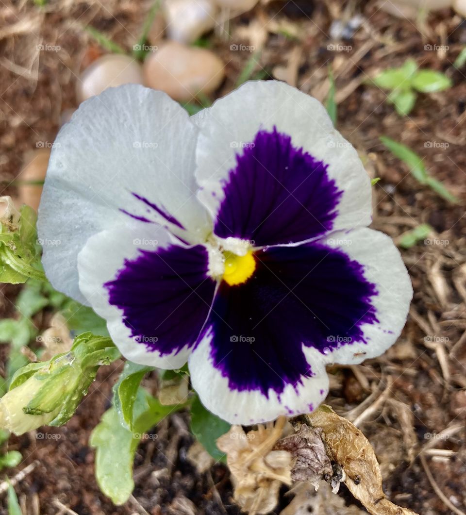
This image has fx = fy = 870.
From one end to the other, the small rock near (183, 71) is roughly 2.0 cm.
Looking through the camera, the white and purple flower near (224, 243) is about 14.2 cm away.
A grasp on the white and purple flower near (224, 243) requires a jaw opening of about 6.1 cm.
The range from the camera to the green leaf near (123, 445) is 16.0 cm.
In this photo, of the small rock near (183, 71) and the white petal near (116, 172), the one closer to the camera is the white petal.
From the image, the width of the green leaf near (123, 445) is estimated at 0.9 cm.
